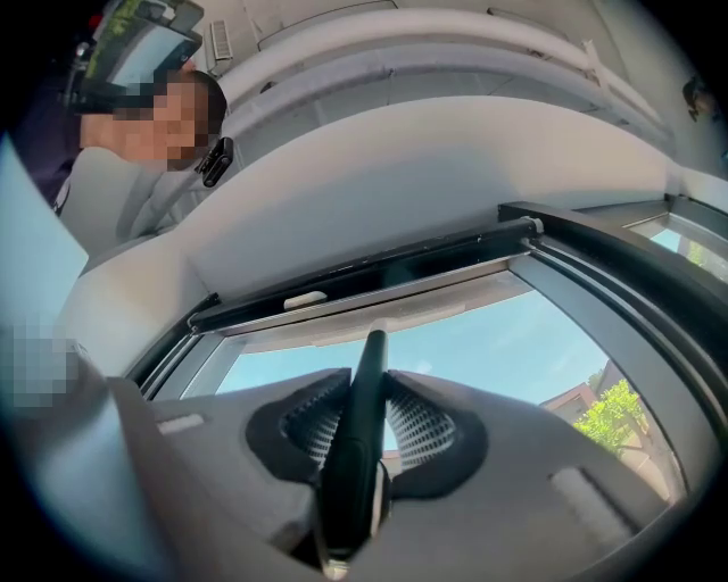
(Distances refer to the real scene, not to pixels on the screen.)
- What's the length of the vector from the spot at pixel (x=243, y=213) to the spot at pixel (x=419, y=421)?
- Roughly 47.4 cm.
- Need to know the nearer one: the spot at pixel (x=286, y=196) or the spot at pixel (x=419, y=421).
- The spot at pixel (x=419, y=421).
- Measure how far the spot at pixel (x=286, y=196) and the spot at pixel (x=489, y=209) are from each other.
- Roughly 44.1 cm.
